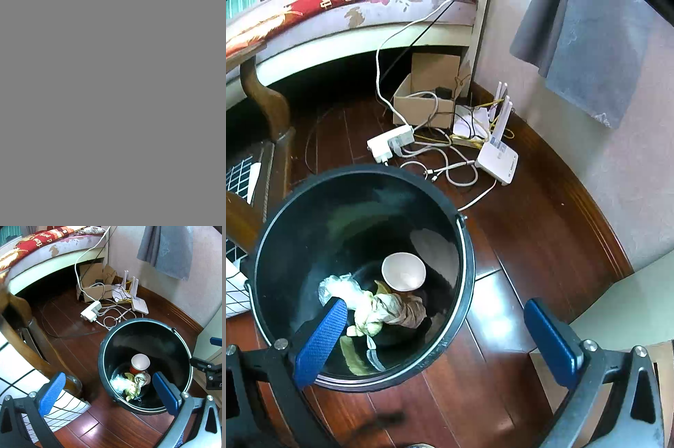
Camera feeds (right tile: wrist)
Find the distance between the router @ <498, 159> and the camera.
I'd estimate 575 millimetres.
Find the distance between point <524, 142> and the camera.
I'd estimate 672 millimetres.
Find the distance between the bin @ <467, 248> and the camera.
I'd estimate 195 millimetres.
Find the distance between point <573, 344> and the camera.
I'd estimate 63 millimetres.
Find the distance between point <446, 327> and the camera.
I'd estimate 157 millimetres.
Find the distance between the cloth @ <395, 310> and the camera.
I'd estimate 316 millimetres.
